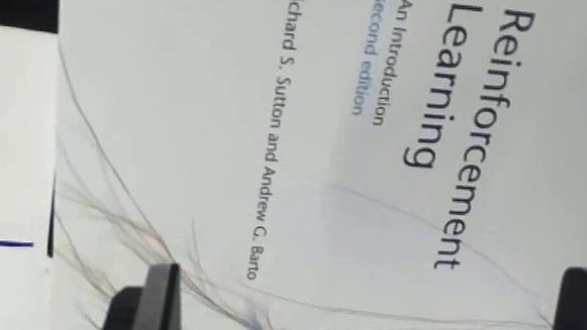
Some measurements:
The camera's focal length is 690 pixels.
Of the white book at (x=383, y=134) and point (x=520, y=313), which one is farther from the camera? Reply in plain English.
Comparing how far point (x=520, y=313) and the white book at (x=383, y=134) are from the camera, the farther is point (x=520, y=313).
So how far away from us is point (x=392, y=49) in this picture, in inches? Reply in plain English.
In camera coordinates, point (x=392, y=49) has a depth of 9.5 in.
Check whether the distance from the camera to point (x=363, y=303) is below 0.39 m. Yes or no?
yes
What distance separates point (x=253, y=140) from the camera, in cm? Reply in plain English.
From where the picture was taken, point (x=253, y=140) is about 24.3 cm away.
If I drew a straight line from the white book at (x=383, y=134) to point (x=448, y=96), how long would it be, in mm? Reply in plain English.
Measured in 3D, the distance from the white book at (x=383, y=134) to point (x=448, y=96) is 26 mm.
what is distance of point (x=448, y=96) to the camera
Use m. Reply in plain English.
Looking through the camera, point (x=448, y=96) is about 0.251 m away.
